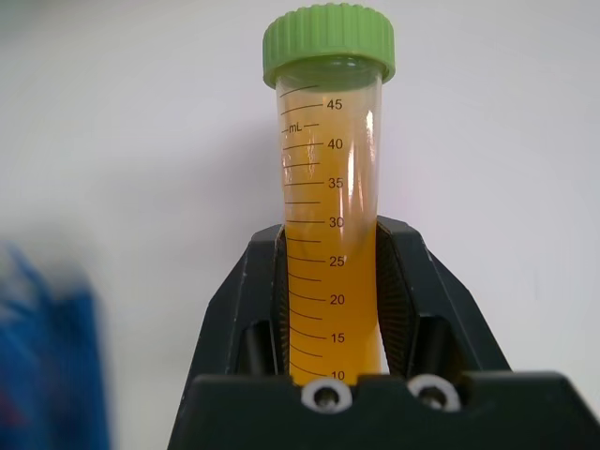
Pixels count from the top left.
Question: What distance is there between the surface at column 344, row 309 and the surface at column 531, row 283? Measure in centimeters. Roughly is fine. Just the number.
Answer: 13

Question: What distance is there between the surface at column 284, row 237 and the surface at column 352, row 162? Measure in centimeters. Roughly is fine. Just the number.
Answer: 3

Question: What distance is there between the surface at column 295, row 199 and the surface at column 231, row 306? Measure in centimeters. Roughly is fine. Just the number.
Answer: 3

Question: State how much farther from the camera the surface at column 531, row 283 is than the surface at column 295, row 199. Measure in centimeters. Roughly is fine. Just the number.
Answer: 8

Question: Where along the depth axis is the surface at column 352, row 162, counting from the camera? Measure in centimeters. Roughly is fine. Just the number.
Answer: 9

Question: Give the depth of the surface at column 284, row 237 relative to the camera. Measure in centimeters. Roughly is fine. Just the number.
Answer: 10

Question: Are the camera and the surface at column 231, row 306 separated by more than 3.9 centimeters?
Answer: Yes

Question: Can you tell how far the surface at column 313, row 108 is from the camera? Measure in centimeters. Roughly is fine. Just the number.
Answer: 9

